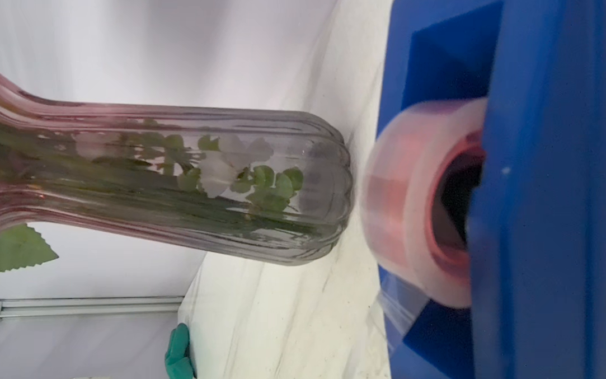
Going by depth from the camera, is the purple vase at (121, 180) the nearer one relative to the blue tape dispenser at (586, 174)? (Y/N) N
